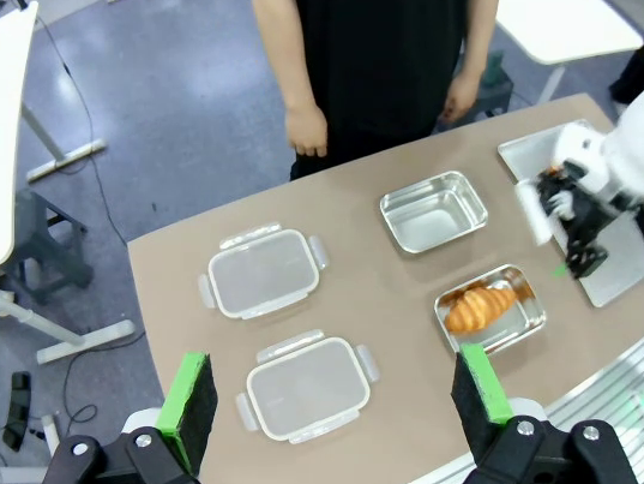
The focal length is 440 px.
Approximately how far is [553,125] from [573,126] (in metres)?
0.561

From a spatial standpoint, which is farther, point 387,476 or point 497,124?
point 497,124

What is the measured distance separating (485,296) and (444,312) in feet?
0.261

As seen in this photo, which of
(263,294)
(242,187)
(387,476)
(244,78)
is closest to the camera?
(387,476)

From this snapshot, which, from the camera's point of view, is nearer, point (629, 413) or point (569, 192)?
point (569, 192)

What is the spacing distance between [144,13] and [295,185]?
242.8cm

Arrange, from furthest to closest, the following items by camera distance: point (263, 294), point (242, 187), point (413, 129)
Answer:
point (242, 187) → point (413, 129) → point (263, 294)

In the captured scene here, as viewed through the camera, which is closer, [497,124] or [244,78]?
[497,124]

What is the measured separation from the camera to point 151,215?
185.5 cm

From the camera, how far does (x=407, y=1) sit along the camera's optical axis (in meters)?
0.630

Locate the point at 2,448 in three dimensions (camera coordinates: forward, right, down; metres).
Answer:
(1.404, -1.428, 0.916)

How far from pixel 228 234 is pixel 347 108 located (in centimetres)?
33.7

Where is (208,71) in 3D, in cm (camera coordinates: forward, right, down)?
(220.7, -62.8, -92.9)

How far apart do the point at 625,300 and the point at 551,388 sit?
265mm

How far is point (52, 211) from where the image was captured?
5.792ft

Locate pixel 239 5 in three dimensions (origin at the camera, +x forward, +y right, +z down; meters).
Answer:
(2.477, -0.539, -1.511)

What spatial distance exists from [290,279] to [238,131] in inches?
56.21

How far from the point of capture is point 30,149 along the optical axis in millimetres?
2042

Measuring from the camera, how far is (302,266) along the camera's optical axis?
2.564 ft

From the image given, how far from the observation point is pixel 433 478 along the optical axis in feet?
2.413

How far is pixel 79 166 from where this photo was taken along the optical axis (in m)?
1.984

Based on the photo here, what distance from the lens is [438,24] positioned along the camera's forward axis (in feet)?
2.270

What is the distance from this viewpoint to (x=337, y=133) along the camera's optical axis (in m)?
0.896
